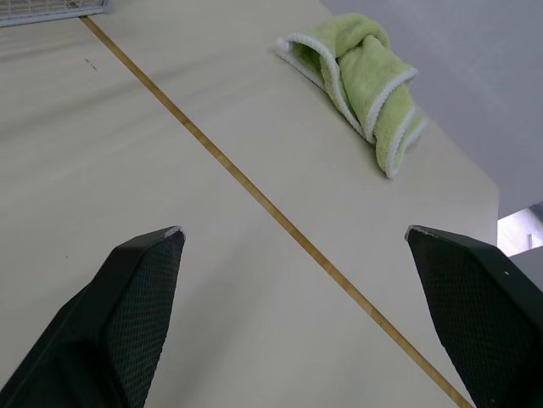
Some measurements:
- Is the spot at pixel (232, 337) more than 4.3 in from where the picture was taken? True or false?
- true
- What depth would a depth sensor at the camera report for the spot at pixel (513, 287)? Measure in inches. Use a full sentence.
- Measured from the camera, the spot at pixel (513, 287) is 2.4 in away.
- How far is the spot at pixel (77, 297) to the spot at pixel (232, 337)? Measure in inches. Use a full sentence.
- The vector from the spot at pixel (77, 297) to the spot at pixel (232, 337) has a length of 5.3 in.
